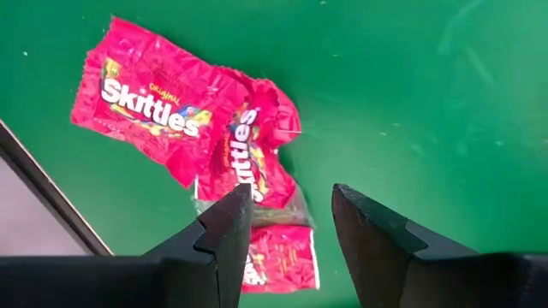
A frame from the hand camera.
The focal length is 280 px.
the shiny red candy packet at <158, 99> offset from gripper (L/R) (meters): 0.08 left
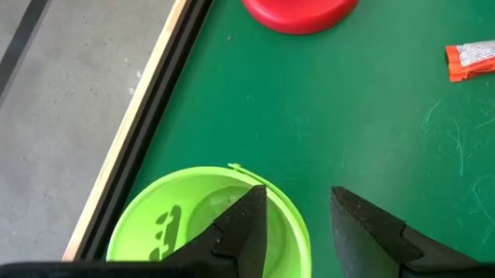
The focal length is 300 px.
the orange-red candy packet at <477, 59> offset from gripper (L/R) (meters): 0.20 right
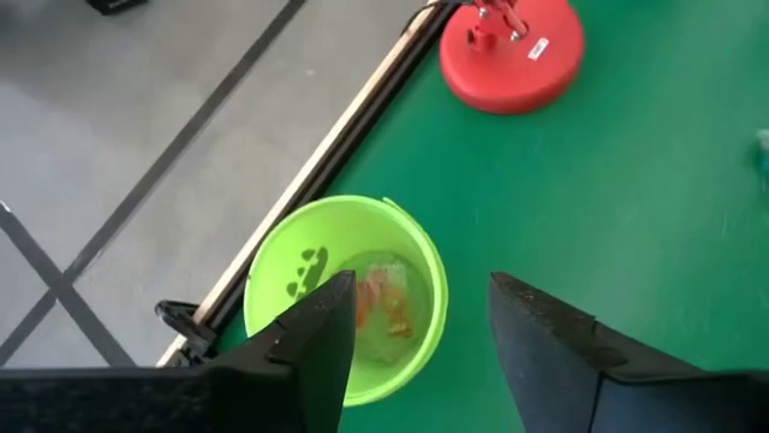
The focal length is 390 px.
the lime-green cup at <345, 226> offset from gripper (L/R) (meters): 0.05 left
